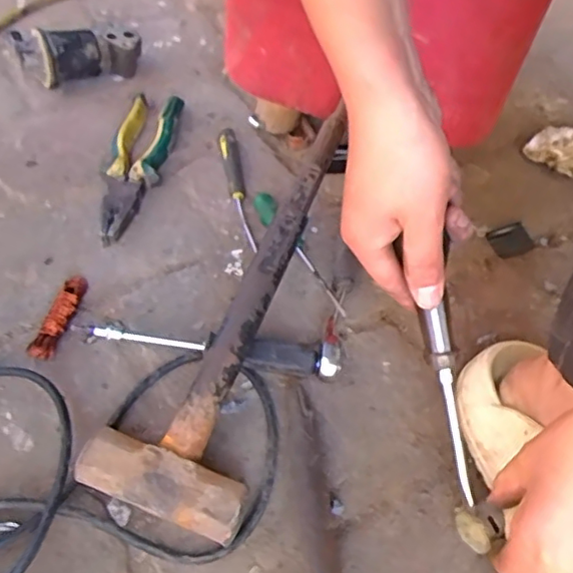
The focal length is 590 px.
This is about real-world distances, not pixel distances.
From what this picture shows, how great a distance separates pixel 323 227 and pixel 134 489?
0.909 ft

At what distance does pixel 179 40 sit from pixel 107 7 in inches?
4.25

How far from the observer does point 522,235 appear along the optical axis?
553 mm

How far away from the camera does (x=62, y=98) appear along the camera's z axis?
62.0 cm

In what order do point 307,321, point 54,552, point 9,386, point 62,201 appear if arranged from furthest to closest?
point 62,201 > point 307,321 > point 9,386 > point 54,552

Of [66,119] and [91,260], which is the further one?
[66,119]

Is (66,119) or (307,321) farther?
(66,119)

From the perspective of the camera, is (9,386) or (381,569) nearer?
(381,569)

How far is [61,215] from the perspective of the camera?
518mm

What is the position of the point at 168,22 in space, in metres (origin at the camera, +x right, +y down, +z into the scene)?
(-0.143, -0.321, 0.722)

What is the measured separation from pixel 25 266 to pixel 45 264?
1.5 centimetres

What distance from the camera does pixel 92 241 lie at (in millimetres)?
501

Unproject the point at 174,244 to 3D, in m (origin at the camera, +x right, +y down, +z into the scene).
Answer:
(-0.095, -0.035, 0.506)

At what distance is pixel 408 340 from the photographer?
0.476m

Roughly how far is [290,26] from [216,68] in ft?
0.691

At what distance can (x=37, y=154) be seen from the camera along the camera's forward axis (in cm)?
56.4

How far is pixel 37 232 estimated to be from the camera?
50.4 cm

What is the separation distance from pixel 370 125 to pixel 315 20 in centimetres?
5.9

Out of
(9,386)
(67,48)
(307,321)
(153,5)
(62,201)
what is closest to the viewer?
(9,386)

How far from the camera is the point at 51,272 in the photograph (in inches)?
18.90

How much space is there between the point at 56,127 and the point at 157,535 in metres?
0.411

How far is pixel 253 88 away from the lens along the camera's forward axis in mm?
525

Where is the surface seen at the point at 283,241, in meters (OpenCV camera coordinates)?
(-0.002, -0.033, 0.435)
